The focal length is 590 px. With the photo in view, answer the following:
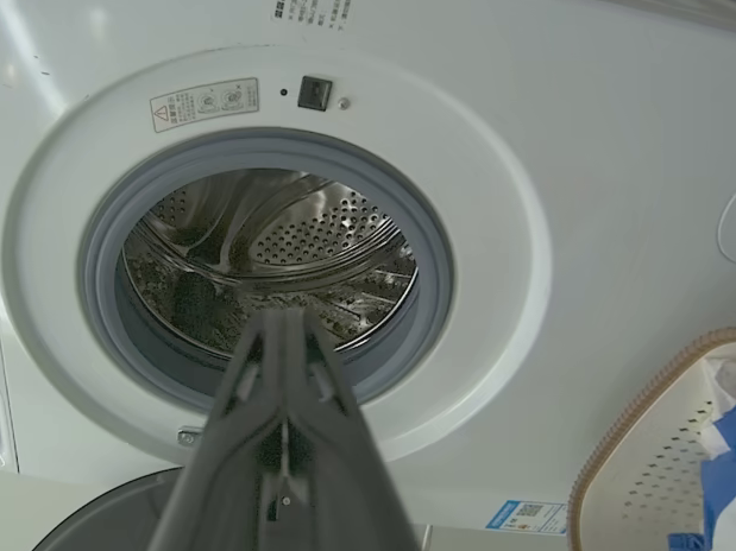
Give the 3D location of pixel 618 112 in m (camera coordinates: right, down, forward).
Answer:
(0.173, -0.115, 0.444)

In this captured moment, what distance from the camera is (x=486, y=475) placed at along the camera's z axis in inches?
27.51

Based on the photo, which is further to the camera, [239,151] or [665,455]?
[665,455]

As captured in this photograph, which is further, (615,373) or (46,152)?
(615,373)

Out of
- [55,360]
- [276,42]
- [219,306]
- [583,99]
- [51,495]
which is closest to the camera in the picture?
[276,42]

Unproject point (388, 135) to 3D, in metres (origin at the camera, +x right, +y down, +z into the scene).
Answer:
(0.013, -0.105, 0.452)

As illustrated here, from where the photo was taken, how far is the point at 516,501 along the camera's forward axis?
740 mm

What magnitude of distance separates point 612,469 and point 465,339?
190 mm

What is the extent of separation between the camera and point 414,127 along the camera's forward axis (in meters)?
0.449

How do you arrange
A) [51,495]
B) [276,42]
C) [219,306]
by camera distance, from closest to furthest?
[276,42] < [219,306] < [51,495]

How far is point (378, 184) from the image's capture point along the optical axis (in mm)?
471

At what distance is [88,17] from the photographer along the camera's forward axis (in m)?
0.355

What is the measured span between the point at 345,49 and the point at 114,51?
0.497 ft

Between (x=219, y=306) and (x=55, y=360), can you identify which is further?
(x=219, y=306)

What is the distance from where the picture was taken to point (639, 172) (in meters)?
0.476

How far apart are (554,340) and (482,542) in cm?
66.1

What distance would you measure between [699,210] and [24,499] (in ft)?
4.834

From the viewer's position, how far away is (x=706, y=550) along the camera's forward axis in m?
0.502

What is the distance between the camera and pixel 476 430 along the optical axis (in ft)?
2.118

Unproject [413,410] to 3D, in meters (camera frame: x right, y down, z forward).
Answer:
(0.047, 0.145, 0.643)

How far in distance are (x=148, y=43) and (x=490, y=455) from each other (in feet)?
1.782

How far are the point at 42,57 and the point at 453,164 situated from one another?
30.5 centimetres

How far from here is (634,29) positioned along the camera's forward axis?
40.9cm
